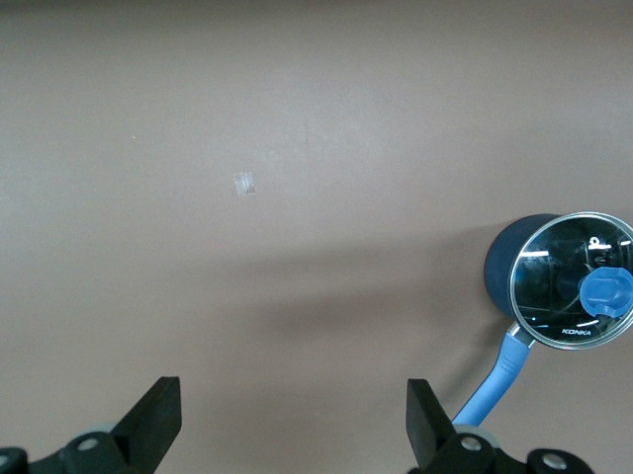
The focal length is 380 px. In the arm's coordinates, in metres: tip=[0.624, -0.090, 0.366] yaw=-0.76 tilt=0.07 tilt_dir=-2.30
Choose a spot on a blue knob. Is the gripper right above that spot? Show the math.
Blue knob: at (605, 288)
Where the gripper would land: (311, 244)
Offset right in the picture ~ 0.323 m
Offset up in the picture ~ -0.036 m
Picture right, in the arm's axes = (cos(yaw), sin(yaw)) = (cos(-0.76), sin(-0.76)) = (0.725, -0.689)
Picture up, in the arm's axes = (-sin(yaw), cos(yaw)) = (0.689, 0.725)
Move = offset right * picture right + offset up * picture up = 0.323 * (0.725, -0.689) + (-0.036) * (0.689, 0.725) = (0.209, -0.249) m
Goal = tip + move = (0.624, -0.090) + (0.209, -0.249) = (0.833, -0.339) m
Length of the move = sqrt(0.209**2 + (-0.249)**2) = 0.325 m
Lined up (within 0.02 m)? 0.325 >= 0.02, so no
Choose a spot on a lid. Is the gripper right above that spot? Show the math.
Lid: at (570, 278)
Where the gripper would land: (311, 244)
Offset right in the picture ~ 0.309 m
Offset up in the picture ~ -0.035 m
Picture right, in the arm's axes = (cos(yaw), sin(yaw)) = (cos(-0.76), sin(-0.76)) = (0.725, -0.689)
Picture up, in the arm's axes = (-sin(yaw), cos(yaw)) = (0.689, 0.725)
Move = offset right * picture right + offset up * picture up = 0.309 * (0.725, -0.689) + (-0.035) * (0.689, 0.725) = (0.200, -0.238) m
Goal = tip + move = (0.624, -0.090) + (0.200, -0.238) = (0.824, -0.328) m
Length of the move = sqrt(0.200**2 + (-0.238)**2) = 0.311 m
Lined up (within 0.02 m)? 0.311 >= 0.02, so no
